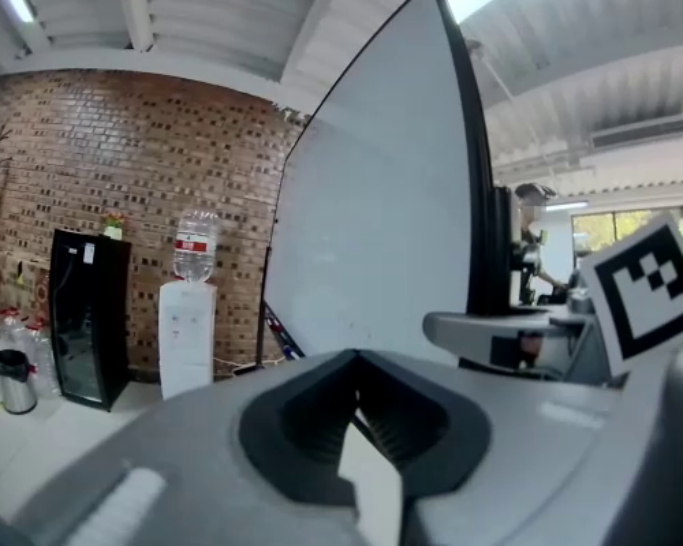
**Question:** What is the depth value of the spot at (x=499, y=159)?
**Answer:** 1.96 metres

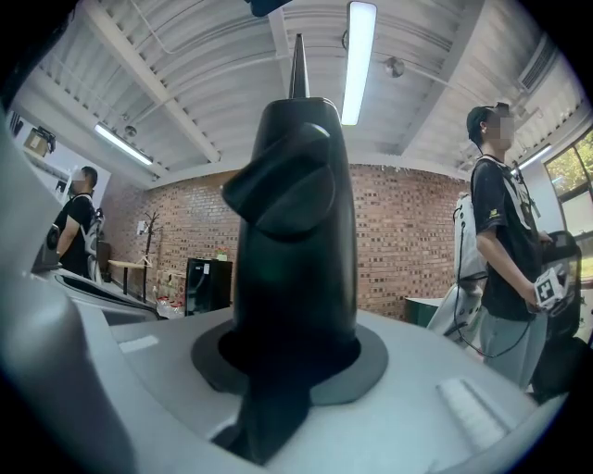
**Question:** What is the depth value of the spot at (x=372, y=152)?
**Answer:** 1.55 metres

